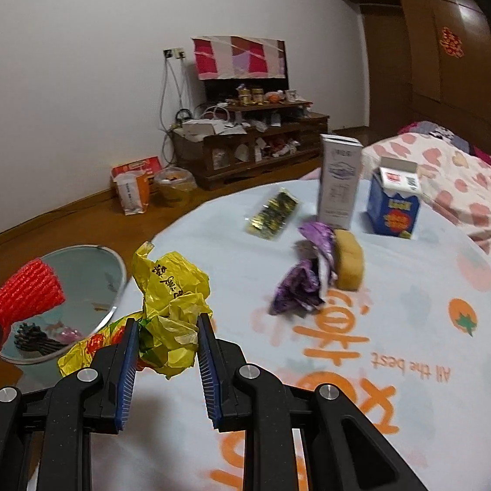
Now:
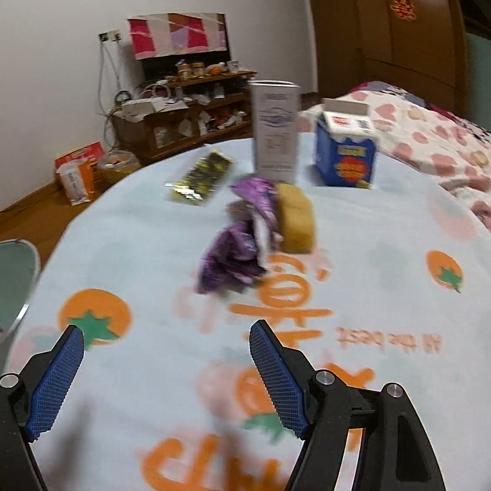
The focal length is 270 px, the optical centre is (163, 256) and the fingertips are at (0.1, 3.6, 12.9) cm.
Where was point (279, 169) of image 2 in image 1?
[338, 215]
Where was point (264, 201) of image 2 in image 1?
[326, 244]
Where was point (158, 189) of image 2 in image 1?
[235, 221]
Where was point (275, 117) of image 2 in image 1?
[340, 170]
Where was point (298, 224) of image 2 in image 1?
[350, 266]
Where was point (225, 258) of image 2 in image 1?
[294, 288]
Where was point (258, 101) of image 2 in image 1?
[328, 155]
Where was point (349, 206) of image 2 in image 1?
[391, 253]
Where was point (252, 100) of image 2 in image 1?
[324, 153]
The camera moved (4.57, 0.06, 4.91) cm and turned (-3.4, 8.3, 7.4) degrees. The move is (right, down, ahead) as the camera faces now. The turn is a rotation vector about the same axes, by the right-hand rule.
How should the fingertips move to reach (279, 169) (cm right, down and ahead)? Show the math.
Same point in image 1: (338, 215)
Lens distortion: too large to triangulate
Depth ≈ 30.2 cm
Right of the camera ≈ 14.5 cm
Down from the camera ≈ -10.9 cm
From the fingertips = (right, down, depth) - fingertips = (14.5, -10.9, 30.2) - (0.1, 3.6, 12.9) = (14.4, -14.5, 17.3) cm
Would closing now pinch that exact spot? no
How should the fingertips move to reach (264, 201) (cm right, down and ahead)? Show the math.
Same point in image 1: (326, 244)
Lens distortion: too large to triangulate
Depth ≈ 23.8 cm
Right of the camera ≈ 9.5 cm
Down from the camera ≈ -5.2 cm
From the fingertips = (right, down, depth) - fingertips = (9.5, -5.2, 23.8) - (0.1, 3.6, 12.9) = (9.4, -8.8, 10.9) cm
Would closing now pinch that exact spot? no
